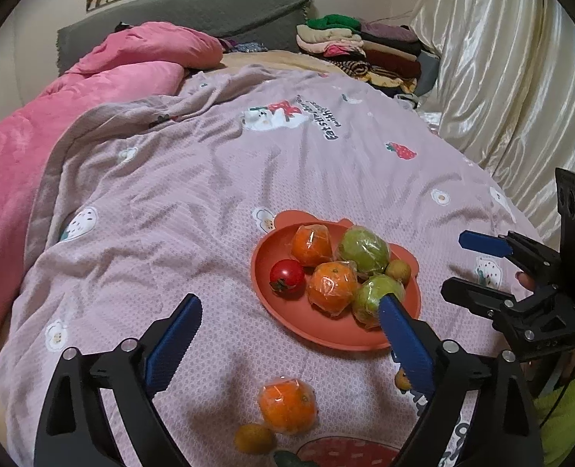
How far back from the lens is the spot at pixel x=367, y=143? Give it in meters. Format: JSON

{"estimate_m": 0.391}

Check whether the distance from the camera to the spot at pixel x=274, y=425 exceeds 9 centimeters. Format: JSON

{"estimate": true}

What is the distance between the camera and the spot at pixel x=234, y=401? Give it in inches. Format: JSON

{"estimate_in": 5.3}

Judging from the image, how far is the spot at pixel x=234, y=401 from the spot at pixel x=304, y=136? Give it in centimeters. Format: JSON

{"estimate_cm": 37.4}

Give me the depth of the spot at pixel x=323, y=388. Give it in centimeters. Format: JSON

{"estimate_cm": 15.2}

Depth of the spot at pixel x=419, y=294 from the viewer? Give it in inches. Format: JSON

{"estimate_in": 7.4}

